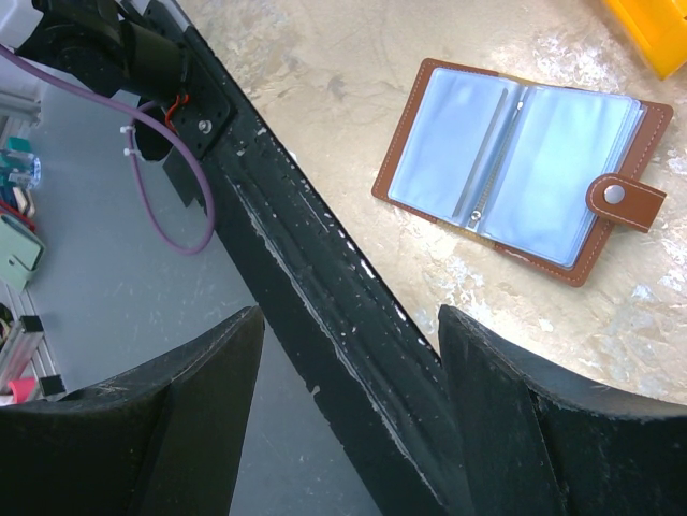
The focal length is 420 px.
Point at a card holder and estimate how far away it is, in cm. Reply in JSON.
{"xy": [516, 155], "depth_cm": 25.4}
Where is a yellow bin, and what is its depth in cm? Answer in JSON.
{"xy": [655, 22], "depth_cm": 19.5}
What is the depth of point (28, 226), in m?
0.63
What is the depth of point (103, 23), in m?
0.33
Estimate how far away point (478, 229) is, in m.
0.27
